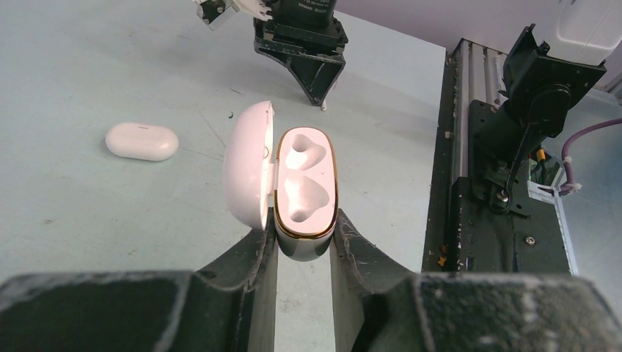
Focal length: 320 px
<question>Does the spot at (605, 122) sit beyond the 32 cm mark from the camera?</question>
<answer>Yes.</answer>
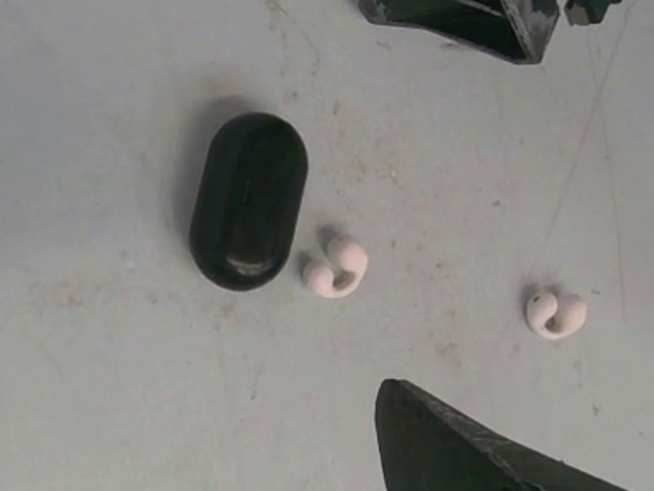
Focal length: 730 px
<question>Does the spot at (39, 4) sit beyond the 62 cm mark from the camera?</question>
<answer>No.</answer>
